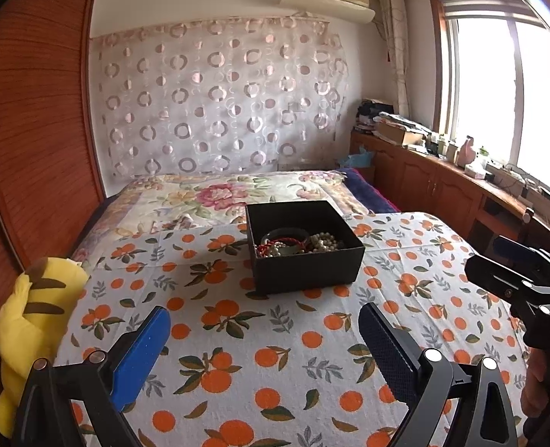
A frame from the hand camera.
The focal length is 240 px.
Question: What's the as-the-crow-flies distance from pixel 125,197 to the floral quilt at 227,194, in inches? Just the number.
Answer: 22.2

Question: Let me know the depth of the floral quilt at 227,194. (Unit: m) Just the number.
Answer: 1.175

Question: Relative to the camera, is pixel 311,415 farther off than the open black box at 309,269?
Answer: No.

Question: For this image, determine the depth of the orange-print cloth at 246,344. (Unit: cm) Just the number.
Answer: 20.7

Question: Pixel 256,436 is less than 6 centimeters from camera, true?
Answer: No.

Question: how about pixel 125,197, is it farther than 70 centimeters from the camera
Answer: Yes.

